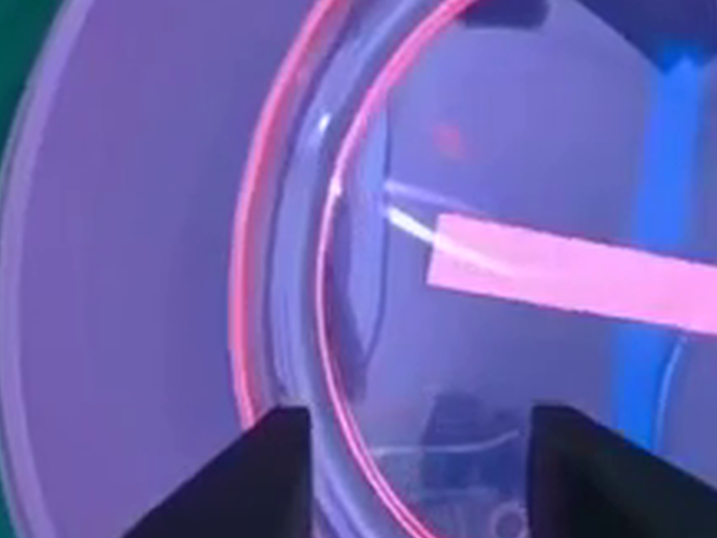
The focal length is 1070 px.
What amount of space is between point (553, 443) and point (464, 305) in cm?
8.9

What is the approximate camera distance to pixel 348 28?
0.168 meters

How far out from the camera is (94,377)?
147mm

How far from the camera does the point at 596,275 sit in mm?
193

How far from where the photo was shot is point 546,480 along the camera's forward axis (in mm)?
100

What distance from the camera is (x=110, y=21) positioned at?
0.471ft

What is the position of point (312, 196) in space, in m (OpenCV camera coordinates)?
(-0.008, -0.012, 0.171)

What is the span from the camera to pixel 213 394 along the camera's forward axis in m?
0.160

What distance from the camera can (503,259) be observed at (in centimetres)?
18.8

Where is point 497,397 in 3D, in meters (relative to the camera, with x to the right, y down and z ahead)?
(0.024, 0.023, 0.189)

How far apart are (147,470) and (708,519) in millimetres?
92

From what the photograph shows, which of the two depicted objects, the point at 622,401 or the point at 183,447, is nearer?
the point at 183,447

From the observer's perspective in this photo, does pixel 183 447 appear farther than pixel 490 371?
No

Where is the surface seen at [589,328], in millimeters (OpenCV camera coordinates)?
(41, 11, 193)

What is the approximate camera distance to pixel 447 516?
186 mm

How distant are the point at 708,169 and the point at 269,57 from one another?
8.7 centimetres

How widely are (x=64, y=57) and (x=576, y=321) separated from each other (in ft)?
0.330

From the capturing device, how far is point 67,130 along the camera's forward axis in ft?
0.467

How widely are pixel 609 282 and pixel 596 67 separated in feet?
0.125

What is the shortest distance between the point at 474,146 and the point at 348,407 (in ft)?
0.160
